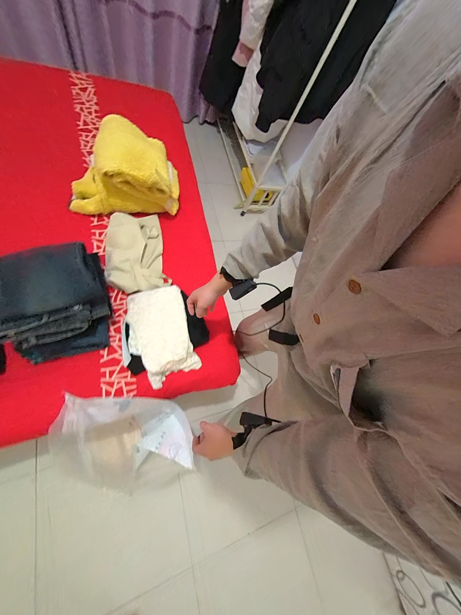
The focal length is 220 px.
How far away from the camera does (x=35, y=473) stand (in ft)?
3.35

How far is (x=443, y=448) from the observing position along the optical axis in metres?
0.15

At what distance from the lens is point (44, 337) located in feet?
2.04

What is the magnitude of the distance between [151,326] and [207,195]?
1581mm

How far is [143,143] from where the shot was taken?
887mm

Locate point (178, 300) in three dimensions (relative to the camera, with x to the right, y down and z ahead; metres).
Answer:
(-0.208, -0.029, 0.866)

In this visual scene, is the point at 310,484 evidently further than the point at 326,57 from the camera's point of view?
No

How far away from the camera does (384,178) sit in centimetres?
20.8

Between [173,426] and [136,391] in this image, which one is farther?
[173,426]

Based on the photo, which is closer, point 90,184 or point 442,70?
point 442,70

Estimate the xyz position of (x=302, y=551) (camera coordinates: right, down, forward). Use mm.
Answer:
(447, 1520, 1380)

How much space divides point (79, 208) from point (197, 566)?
173.7cm

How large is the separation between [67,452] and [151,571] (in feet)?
2.24

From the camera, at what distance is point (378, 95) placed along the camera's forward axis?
0.20 metres

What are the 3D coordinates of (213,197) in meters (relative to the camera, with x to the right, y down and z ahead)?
(-0.155, -1.014, 1.978)

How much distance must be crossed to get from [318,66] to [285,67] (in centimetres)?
18.3

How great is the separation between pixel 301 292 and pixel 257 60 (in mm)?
2133

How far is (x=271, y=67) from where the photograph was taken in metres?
1.22

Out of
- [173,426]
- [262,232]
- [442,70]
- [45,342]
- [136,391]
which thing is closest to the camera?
[442,70]

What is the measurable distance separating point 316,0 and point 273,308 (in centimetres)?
152.6

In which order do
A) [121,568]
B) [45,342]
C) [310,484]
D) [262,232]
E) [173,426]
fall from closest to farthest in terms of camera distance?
[310,484] → [262,232] → [45,342] → [173,426] → [121,568]

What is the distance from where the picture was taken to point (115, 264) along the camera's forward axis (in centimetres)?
86.7

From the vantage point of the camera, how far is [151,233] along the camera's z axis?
3.257 feet
